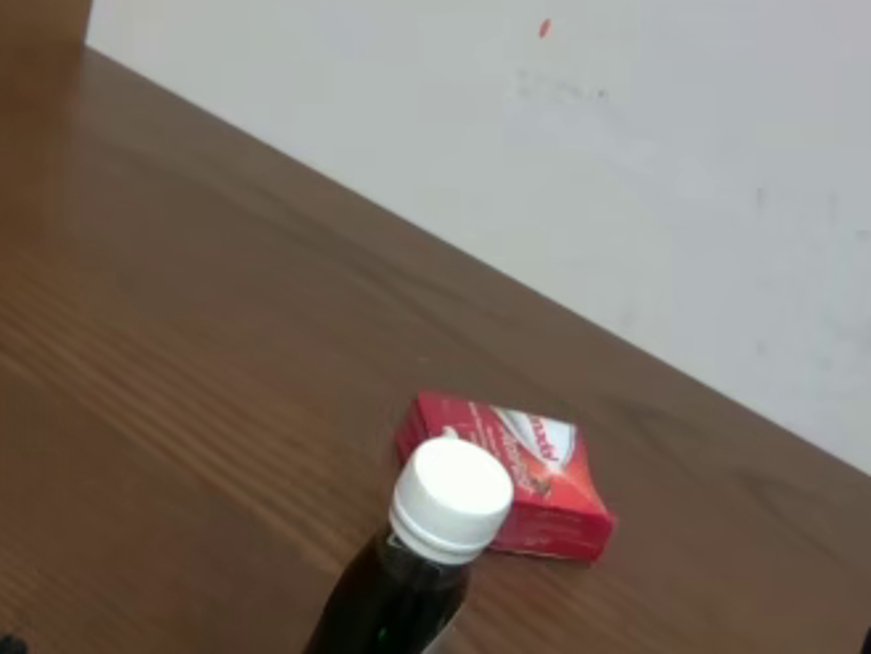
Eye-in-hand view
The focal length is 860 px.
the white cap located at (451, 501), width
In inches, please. approximately 1.1 inches
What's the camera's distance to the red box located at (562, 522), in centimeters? approximately 37.6 centimeters
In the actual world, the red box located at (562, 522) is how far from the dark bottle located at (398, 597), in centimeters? approximately 16.2 centimeters
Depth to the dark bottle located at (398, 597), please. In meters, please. approximately 0.229 meters
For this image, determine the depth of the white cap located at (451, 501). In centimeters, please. approximately 21.7 centimeters
